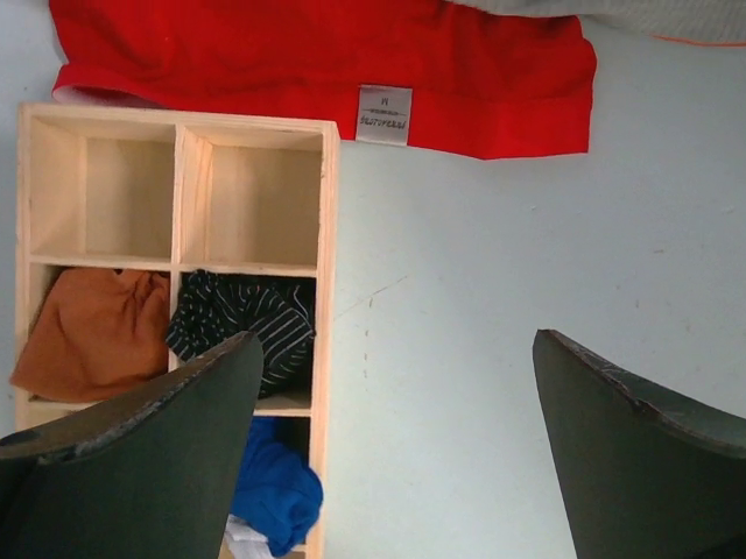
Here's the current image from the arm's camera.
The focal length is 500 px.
Is the dark striped cloth at pixel 253,317 less than 0.26 metres from the gripper's fingertips?
yep
From the wrist camera, does the wooden box at pixel 326,291 show up left or right of the gripper?
Horizontally, the wooden box at pixel 326,291 is offset from the gripper to the left.
What is the distance that the fingertips are from the blue cloth at pixel 276,489?
From the fingertips, the distance to the blue cloth at pixel 276,489 comes to 0.152 metres.
Estimate the distance between the fingertips and the rust-brown cloth at pixel 96,332.
From the end effector fingertips to the rust-brown cloth at pixel 96,332 it is 0.193 metres.
Distance of the small grey label at pixel 384,114 from the gripper fingertips?
From the end effector fingertips to the small grey label at pixel 384,114 it is 0.200 metres.
